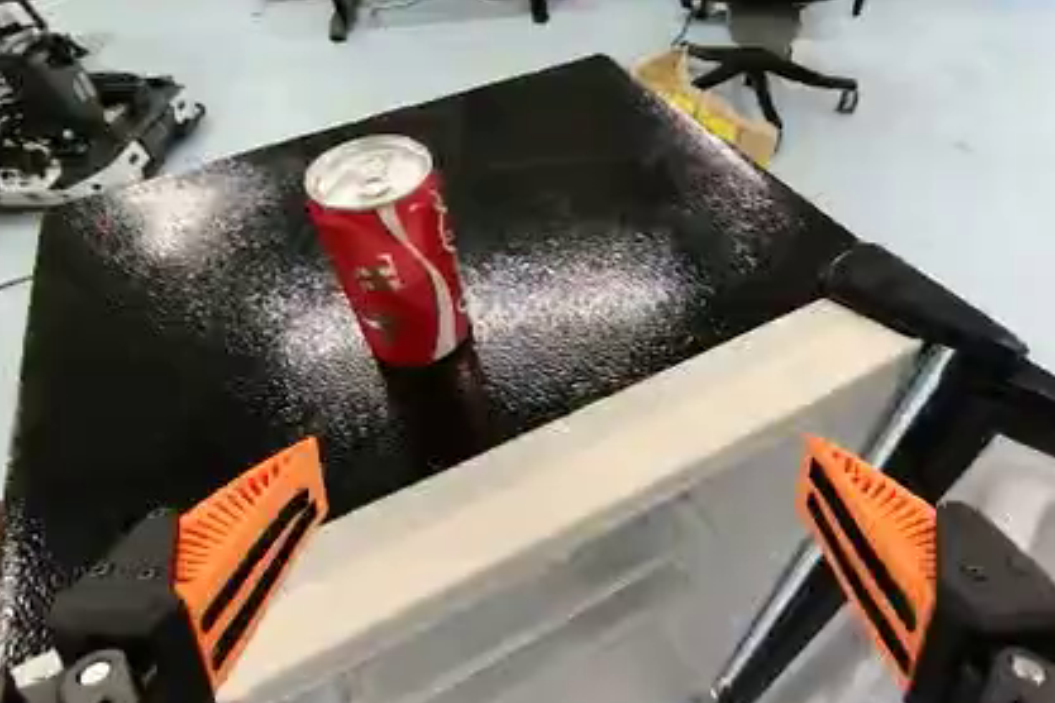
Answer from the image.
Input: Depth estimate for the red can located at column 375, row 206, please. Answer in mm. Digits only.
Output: 242
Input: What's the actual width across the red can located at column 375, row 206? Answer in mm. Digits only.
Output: 53
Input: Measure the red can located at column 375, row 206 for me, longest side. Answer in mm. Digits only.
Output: 110
